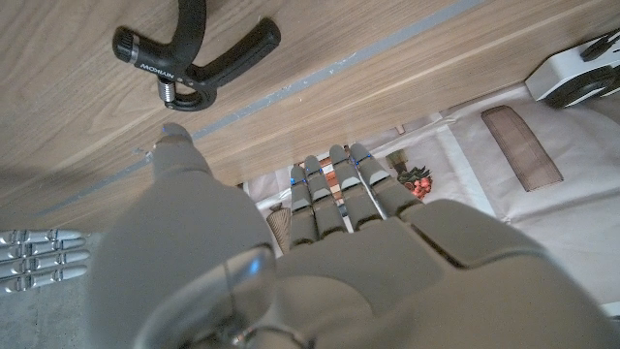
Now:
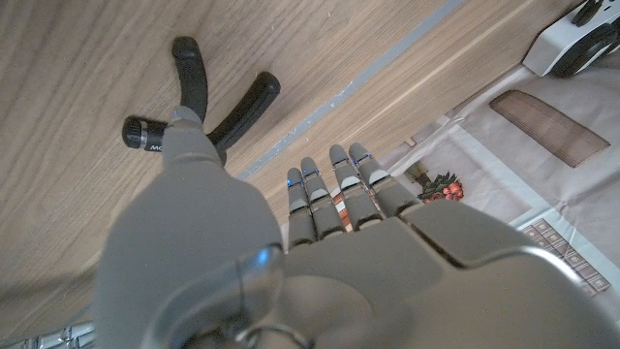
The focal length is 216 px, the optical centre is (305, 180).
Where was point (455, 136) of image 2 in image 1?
[441, 135]
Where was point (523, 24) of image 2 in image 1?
[536, 43]
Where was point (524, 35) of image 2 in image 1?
[534, 54]
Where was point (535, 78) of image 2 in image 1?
[530, 100]
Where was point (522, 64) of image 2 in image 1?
[524, 83]
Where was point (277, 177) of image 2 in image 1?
[265, 128]
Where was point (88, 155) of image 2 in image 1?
[74, 55]
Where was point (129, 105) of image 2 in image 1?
[123, 13]
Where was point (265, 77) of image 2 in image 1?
[268, 25]
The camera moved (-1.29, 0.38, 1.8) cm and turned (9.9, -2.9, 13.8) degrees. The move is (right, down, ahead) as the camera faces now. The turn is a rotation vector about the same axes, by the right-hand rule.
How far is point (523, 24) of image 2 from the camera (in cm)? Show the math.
In image 1: (536, 43)
Lens distortion: small, but non-square pixels can throw off triangulation
Estimated depth ≈ 33.1 cm
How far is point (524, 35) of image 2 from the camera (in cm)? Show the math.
In image 1: (534, 54)
Lens distortion: small, but non-square pixels can throw off triangulation
Estimated depth ≈ 35.7 cm
